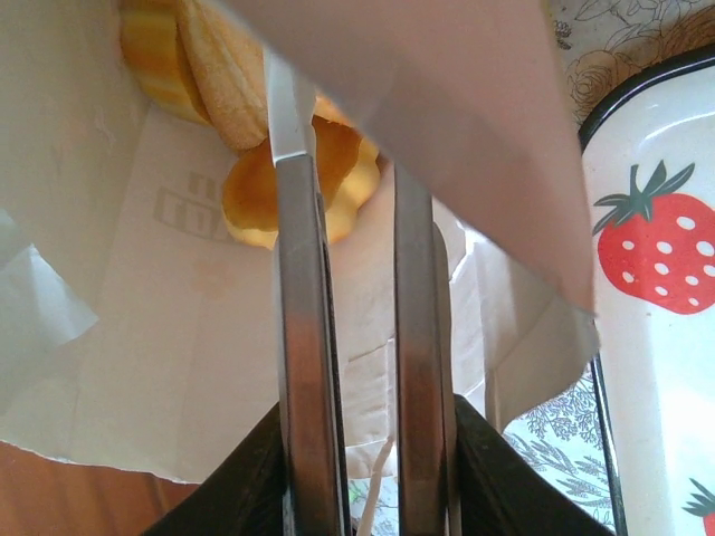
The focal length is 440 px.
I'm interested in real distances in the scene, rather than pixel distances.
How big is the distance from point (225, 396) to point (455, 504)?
0.163m

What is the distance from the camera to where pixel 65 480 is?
1.942ft

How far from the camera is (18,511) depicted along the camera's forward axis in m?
0.562

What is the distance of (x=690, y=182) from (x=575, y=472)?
0.172m

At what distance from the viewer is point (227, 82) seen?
218 millimetres

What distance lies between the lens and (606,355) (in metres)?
0.201

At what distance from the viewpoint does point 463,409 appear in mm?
81

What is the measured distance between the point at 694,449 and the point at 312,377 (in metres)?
0.208

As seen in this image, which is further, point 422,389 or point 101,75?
point 101,75

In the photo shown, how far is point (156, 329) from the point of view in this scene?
8.38 inches

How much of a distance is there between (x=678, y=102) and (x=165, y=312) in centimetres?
23.9

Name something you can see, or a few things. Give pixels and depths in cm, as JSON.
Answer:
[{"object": "strawberry-printed tray", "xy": [660, 335], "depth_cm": 19.1}, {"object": "orange bread", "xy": [251, 191], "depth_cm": 22.3}]

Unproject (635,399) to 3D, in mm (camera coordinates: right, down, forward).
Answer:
(130, 60, 203)

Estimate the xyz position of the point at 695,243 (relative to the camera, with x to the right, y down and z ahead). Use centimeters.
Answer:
(13.4, -1.1, 17.2)

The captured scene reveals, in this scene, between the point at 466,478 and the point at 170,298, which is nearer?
the point at 466,478

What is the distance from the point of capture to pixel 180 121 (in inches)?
10.04

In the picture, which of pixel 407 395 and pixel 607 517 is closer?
pixel 407 395

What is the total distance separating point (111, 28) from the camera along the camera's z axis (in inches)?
8.25
